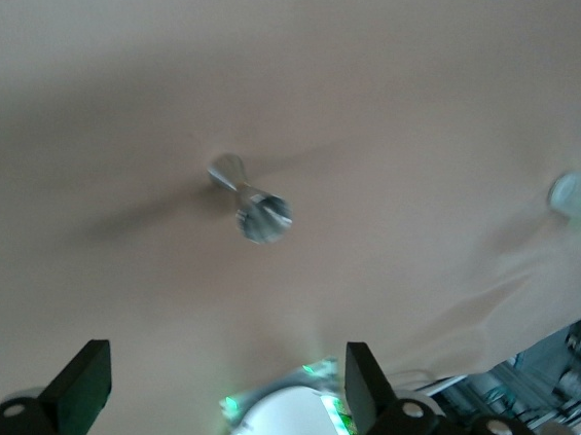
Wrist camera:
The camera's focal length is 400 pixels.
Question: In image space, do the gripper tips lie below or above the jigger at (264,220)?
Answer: Below.

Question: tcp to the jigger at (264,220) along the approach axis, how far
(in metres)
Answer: About 0.194 metres.

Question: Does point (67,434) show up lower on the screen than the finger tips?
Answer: Yes.

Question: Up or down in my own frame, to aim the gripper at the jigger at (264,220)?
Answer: Up.

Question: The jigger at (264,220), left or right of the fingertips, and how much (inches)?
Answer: Right 0.7 inches.

